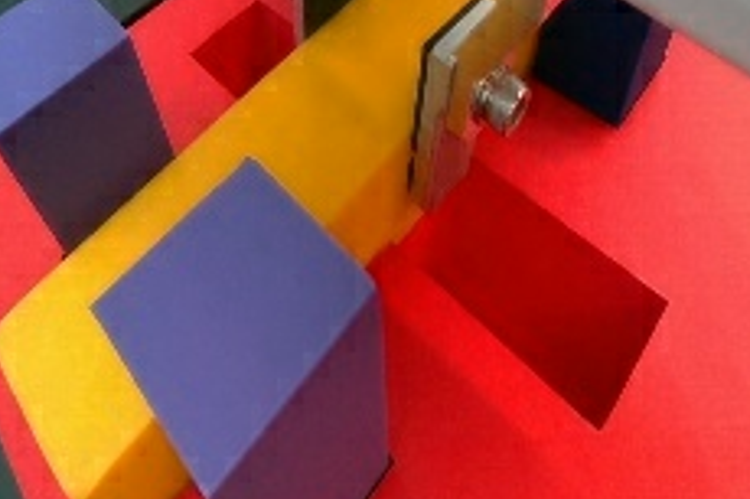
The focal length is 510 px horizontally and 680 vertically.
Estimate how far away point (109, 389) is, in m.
0.095
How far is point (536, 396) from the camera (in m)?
0.117
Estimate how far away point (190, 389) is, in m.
0.067
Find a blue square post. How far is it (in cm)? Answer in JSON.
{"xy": [246, 331], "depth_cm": 7.0}
